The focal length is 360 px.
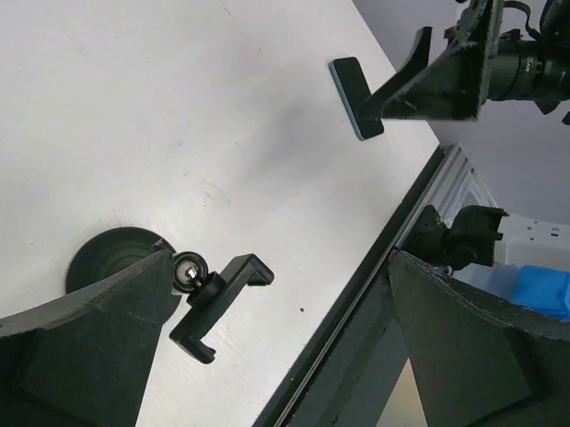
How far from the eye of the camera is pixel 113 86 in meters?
0.402

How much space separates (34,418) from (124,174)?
1.152 ft

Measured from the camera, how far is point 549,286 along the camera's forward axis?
0.761 m

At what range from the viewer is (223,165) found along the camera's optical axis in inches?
18.16

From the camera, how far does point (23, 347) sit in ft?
0.215

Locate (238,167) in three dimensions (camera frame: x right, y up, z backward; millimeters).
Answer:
(-62, 61, -474)

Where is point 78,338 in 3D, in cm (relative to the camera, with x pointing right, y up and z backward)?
(-4.8, -2.9, -8.3)

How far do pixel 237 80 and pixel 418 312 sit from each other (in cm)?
45.3

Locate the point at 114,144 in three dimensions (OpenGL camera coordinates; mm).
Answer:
(-185, 75, -390)

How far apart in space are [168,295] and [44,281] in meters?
0.255

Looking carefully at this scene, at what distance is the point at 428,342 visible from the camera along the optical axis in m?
0.111

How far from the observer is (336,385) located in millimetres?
488

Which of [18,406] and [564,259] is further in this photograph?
[564,259]

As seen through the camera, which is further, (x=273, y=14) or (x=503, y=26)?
(x=503, y=26)

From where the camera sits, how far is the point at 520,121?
2.329 feet

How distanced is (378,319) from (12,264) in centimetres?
47.2

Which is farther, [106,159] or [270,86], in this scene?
[270,86]

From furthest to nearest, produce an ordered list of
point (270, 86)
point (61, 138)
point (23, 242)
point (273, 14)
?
point (273, 14)
point (270, 86)
point (61, 138)
point (23, 242)

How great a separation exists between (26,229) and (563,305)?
2.931ft

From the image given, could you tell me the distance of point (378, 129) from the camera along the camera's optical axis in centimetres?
65.3

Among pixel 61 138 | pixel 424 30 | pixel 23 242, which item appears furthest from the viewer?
pixel 424 30

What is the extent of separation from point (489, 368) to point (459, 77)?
297mm

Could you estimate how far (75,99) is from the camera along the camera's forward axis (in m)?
0.377
